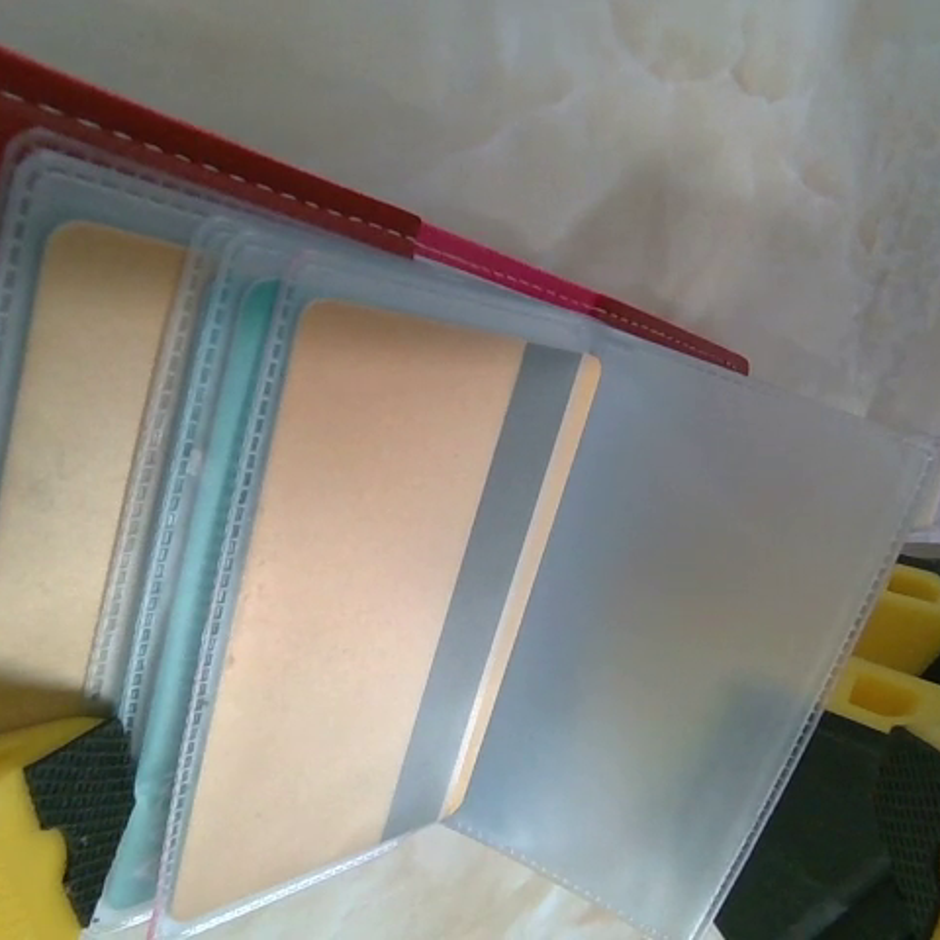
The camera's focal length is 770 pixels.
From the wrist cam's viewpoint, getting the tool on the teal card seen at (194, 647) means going up.
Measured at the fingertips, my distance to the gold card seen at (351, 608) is 1 in.
